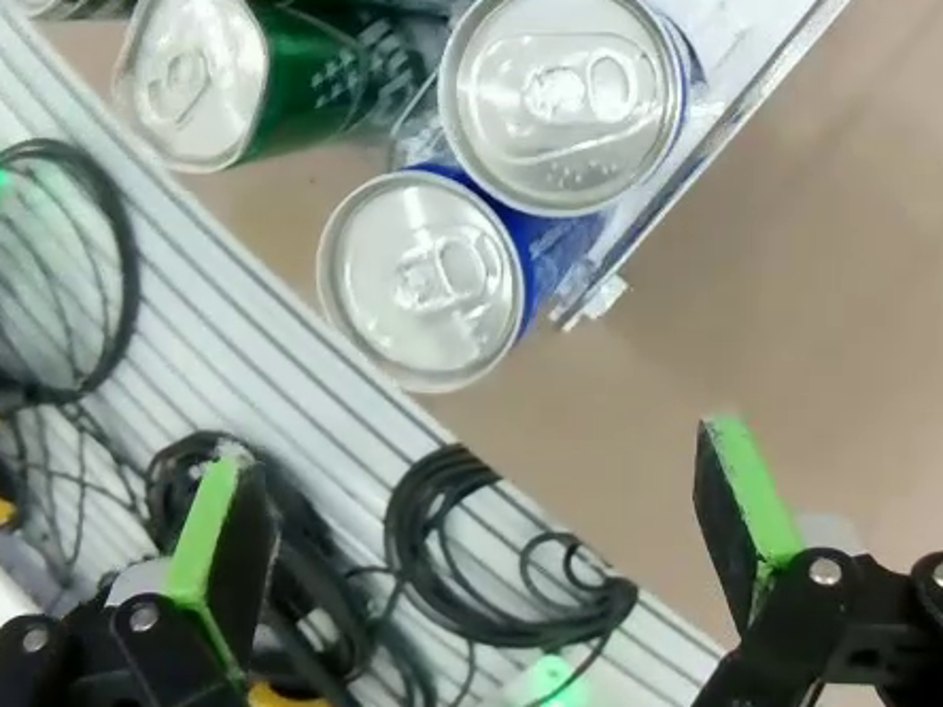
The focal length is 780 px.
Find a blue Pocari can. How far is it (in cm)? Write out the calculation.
Position in the image: (436, 272)
Edges: (357, 189), (529, 324)
Size in the image = sqrt((529 - 357)^2 + (324 - 189)^2) = 219 px
Physical size: about 5.0 cm
Distance from the camera = focal length * physical size / size in the image = 780 * 5.0 / 219 = 17.8 cm
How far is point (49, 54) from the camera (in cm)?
52.7
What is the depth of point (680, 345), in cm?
31.0
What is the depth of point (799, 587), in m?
0.091
